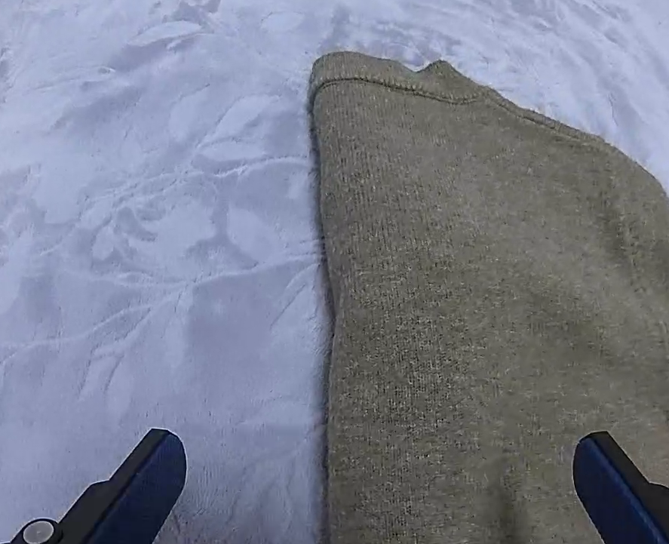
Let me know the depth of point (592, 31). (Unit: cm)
Roughly 32 cm.
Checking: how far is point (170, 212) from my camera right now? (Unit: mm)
Around 179 mm.
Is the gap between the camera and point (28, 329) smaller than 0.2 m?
Yes.
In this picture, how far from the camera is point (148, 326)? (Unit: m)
I'd estimate 0.16 m.
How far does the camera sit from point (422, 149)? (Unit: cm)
Around 20 cm.
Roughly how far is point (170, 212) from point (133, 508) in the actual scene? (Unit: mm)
They're about 124 mm apart.
